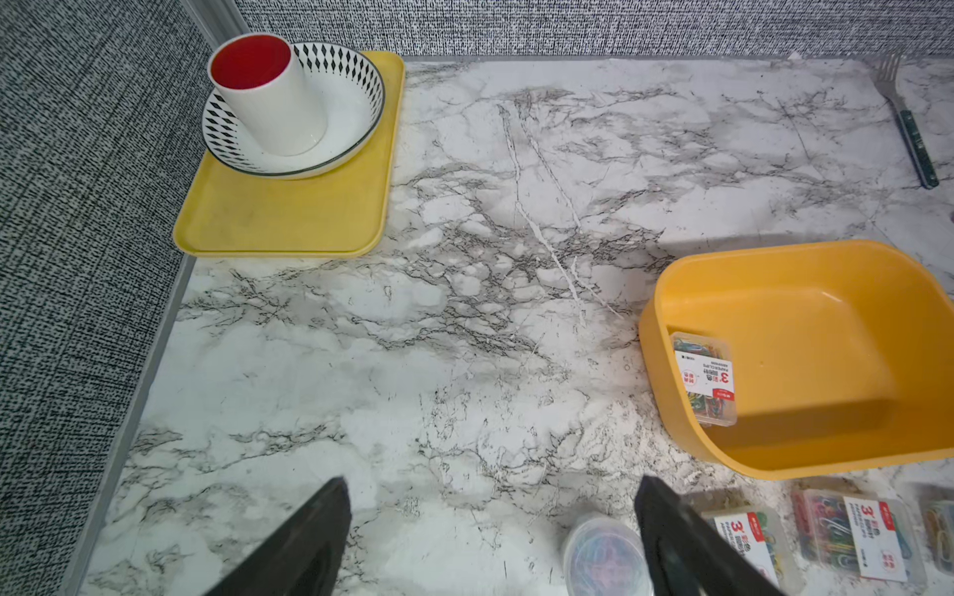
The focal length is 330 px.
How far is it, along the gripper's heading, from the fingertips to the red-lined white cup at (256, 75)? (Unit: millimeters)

Approximately 345 mm.

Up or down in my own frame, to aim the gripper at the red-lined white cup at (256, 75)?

Go up.

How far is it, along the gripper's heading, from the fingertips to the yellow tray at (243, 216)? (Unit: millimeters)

Approximately 301 mm.

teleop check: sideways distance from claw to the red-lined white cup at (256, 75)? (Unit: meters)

0.239 m left or so.

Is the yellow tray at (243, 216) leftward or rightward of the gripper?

Left, as far as I can tell.

